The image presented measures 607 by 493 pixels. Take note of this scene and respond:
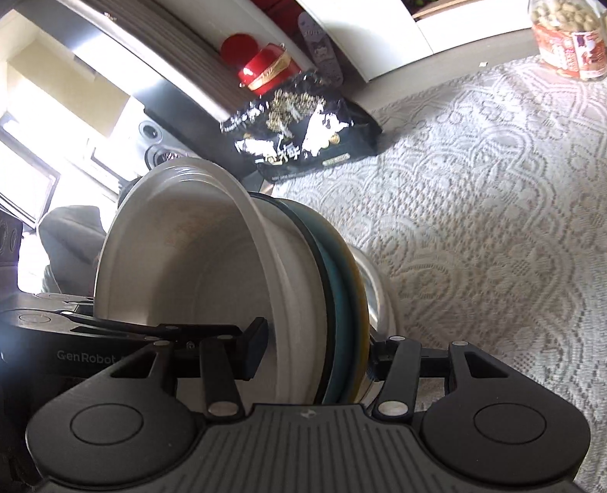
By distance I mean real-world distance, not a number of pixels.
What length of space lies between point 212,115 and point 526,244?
1.499 metres

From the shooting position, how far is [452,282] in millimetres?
234

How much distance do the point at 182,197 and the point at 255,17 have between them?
1.606 metres

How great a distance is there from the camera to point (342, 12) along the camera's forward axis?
1.118 meters

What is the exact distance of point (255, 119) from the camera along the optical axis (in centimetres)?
40.9

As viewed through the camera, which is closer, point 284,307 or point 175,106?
point 284,307

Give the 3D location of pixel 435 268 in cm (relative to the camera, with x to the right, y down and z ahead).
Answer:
(12.5, 2.0, 25.3)

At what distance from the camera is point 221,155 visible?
1.692 m

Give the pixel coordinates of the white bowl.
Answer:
[197,266]

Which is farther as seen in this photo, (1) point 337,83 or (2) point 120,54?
(1) point 337,83

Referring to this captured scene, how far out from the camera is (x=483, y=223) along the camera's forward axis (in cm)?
23.8

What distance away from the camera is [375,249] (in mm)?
313

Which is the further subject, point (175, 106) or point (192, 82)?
point (175, 106)

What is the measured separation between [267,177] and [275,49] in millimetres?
1021

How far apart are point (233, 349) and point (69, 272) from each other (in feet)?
5.082

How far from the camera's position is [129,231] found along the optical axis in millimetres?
133

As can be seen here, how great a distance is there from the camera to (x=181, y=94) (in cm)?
126.9

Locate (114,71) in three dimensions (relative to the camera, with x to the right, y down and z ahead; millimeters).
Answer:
(-1067, -999, 1130)
